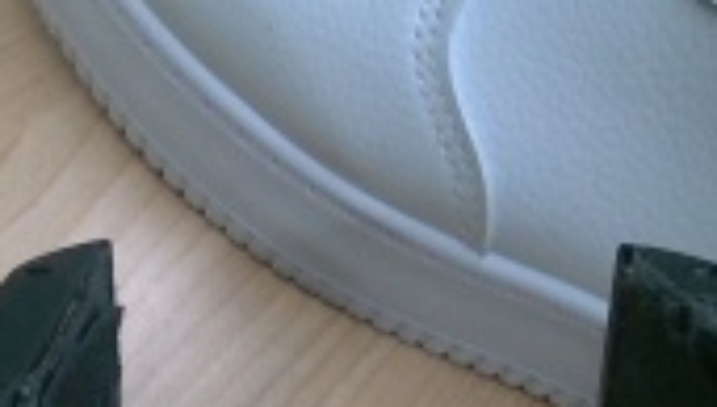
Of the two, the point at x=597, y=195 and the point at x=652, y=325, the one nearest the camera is the point at x=652, y=325.
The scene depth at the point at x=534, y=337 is 6.2 in.
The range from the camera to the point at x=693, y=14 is 5.1 in.
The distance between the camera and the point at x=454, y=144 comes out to 5.6 in.
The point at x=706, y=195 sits 5.3 in from the camera.
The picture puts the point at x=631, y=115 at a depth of 5.3 in.
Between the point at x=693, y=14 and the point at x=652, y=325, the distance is 2.1 in.
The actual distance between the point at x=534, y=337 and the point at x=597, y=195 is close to 1.2 in.
